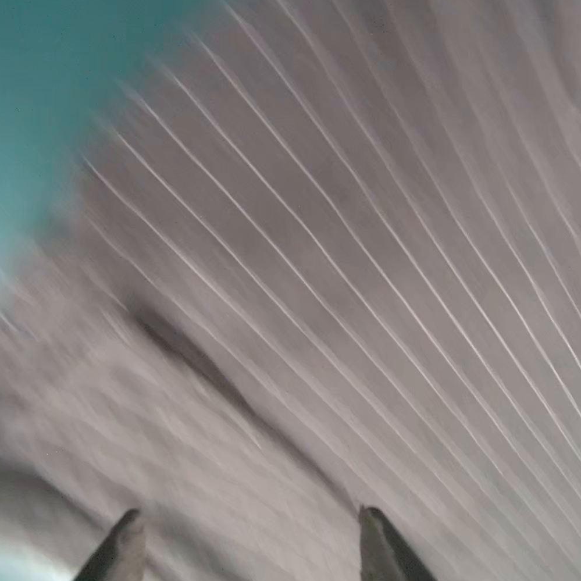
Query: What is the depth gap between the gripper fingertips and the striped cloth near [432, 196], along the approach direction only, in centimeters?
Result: 8.9
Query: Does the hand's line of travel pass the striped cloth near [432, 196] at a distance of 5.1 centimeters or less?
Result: no
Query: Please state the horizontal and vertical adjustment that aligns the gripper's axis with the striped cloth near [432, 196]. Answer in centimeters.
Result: right by 7.1, up by 6.0
